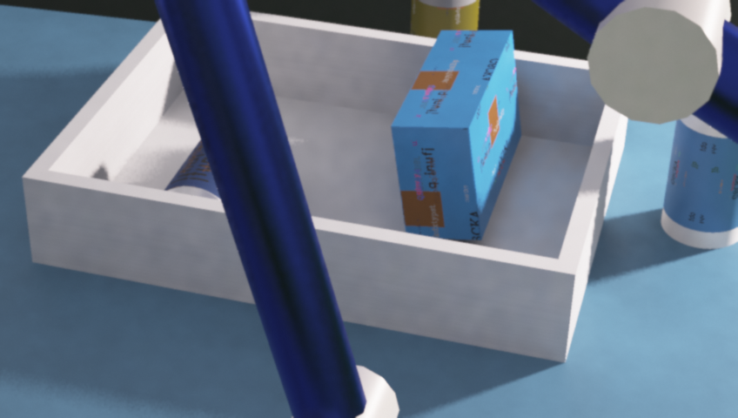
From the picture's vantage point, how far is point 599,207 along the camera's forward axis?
1.14 meters

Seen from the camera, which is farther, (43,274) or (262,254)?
(43,274)

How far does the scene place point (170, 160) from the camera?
4.150ft

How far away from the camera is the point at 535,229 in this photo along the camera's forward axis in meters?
1.19

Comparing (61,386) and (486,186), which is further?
(486,186)

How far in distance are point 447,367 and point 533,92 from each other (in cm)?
31.9

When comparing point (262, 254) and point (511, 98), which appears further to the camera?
point (511, 98)

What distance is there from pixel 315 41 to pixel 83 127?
241 millimetres

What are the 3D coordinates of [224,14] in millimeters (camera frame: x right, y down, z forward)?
(-64, -87, 691)

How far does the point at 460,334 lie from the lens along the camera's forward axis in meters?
1.08

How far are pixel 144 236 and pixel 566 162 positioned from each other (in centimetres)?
37.1

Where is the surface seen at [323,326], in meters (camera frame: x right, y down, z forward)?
(-0.023, 0.059, 0.774)

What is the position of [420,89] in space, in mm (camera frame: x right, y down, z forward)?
(39, -91, 1175)

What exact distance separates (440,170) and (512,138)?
137 millimetres

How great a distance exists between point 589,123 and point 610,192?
77 millimetres

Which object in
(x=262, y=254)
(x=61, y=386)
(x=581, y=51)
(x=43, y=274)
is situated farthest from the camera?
(x=581, y=51)

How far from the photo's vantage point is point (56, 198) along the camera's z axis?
1109mm

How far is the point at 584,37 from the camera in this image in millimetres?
638

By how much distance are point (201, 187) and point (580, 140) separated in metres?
0.35

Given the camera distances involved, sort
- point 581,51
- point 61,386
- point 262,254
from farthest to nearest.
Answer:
point 581,51 > point 61,386 > point 262,254

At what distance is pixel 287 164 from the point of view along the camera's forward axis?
0.74 m

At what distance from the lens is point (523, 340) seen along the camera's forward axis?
1.06 metres

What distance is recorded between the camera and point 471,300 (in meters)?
1.06
